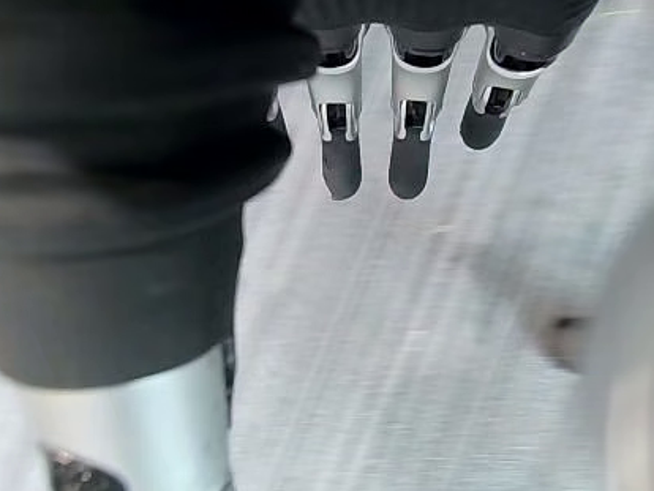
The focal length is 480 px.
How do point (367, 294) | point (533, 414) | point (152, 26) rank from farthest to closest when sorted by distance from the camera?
1. point (367, 294)
2. point (533, 414)
3. point (152, 26)

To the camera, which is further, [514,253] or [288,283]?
[288,283]

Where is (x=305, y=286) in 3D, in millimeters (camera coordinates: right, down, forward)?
(-26, 52, 629)

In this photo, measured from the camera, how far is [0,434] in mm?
629

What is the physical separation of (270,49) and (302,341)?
58.7 cm

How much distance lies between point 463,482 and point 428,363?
5.05 inches

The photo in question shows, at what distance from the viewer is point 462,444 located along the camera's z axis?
533 mm

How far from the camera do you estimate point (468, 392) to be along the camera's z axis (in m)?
0.535

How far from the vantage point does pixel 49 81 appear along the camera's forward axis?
45 millimetres

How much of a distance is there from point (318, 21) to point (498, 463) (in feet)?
1.814

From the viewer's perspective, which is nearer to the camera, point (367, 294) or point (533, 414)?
point (533, 414)

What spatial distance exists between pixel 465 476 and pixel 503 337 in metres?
0.156

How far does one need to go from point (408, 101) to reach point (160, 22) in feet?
0.351

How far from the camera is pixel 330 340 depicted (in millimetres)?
607

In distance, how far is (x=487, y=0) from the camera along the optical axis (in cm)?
6.9

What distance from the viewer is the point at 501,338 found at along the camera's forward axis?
0.526 m

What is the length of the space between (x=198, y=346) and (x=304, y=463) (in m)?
0.597

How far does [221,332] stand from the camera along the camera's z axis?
0.066m

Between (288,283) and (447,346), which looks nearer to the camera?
(447,346)

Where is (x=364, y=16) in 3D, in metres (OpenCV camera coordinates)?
(0.006, -0.036, 0.073)

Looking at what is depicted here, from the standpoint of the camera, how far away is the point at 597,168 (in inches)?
19.83

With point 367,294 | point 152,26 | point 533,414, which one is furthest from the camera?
point 367,294

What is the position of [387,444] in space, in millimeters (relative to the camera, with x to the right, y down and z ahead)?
(72, 229, 567)
